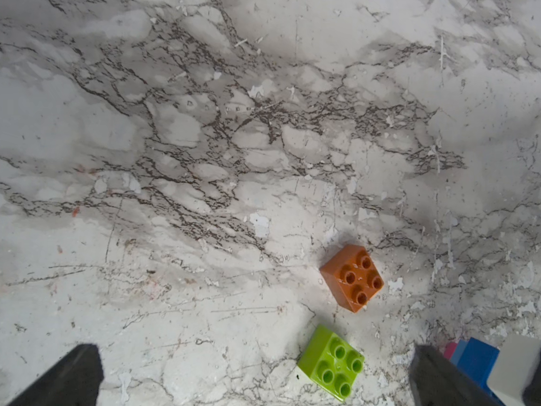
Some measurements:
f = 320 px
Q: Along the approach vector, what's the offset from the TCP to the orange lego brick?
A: 0.105 m
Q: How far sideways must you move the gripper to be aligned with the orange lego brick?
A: right: 0.070 m
